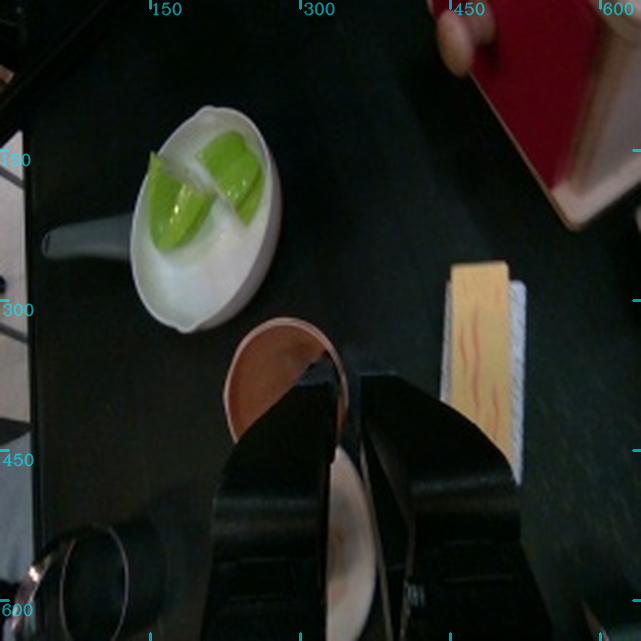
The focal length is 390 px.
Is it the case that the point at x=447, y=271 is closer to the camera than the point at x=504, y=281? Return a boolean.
False
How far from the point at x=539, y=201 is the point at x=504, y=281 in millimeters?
37
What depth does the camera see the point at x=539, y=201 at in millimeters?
146
